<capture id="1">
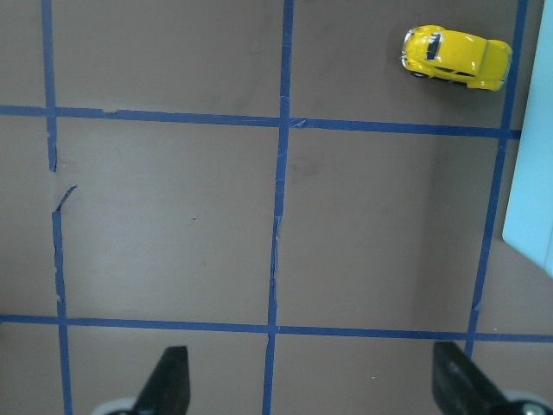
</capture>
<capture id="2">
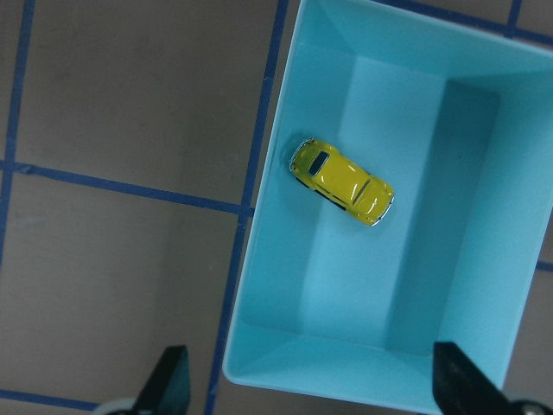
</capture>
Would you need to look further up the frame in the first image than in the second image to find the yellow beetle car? yes
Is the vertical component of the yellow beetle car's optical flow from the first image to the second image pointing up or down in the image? down
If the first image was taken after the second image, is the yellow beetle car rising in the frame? yes
